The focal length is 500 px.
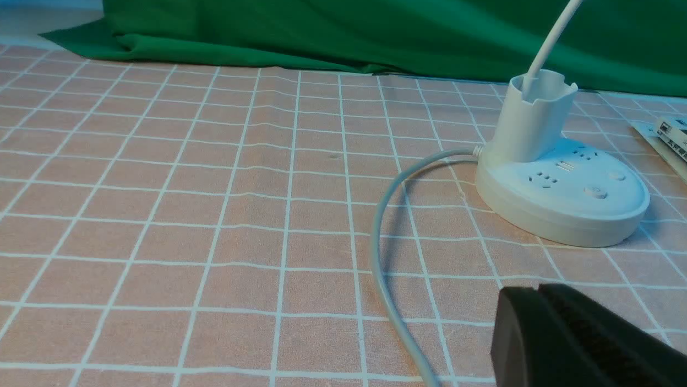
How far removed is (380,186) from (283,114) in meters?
0.15

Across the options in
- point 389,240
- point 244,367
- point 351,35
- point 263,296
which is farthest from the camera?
point 351,35

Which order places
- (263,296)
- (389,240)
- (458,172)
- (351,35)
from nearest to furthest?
(263,296), (389,240), (458,172), (351,35)

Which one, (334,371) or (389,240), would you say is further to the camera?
(389,240)

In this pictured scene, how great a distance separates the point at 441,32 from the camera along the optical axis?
1.951ft

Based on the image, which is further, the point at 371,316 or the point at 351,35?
the point at 351,35

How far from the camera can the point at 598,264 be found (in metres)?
0.36

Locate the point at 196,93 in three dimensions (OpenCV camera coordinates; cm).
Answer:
(-15.6, -10.5, 53.1)

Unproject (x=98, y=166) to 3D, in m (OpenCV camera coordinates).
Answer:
(-0.196, -0.021, 0.402)

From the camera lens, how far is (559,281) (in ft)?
1.11

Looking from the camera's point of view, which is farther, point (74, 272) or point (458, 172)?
point (458, 172)

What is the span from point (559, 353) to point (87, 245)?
31.3 centimetres

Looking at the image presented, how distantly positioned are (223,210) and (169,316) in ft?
0.34

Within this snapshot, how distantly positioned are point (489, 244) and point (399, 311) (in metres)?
0.10

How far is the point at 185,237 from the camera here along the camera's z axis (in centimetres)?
34.1

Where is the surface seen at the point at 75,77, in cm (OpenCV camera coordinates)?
(-28.5, -12.4, 53.6)

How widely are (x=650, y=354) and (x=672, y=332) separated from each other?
27.2 cm

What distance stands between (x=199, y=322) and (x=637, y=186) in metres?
0.34

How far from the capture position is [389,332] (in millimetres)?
289

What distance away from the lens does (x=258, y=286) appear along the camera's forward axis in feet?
1.02

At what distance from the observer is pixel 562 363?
0.09 meters

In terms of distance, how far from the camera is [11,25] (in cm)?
64.2

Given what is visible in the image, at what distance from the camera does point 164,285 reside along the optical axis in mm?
303
